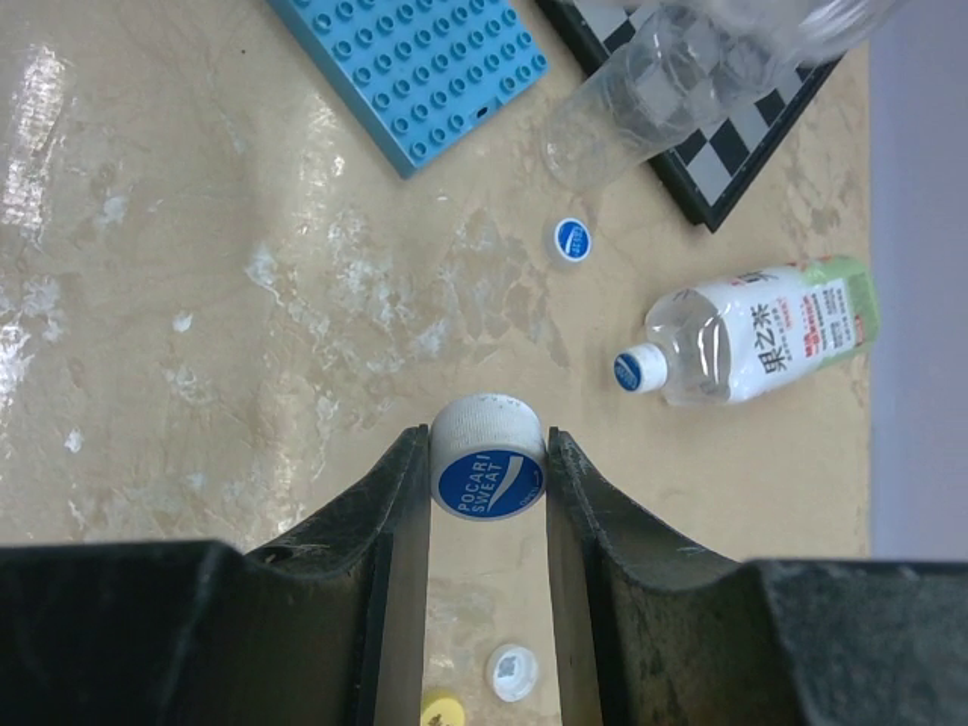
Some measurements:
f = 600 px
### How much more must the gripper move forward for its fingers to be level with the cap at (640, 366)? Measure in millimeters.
Roughly 153 millimeters.

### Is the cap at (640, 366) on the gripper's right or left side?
Right.

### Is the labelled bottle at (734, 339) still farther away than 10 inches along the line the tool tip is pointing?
No.

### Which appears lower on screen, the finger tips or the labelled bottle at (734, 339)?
The finger tips.

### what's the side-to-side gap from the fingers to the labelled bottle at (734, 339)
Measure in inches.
Right 6.0 inches.

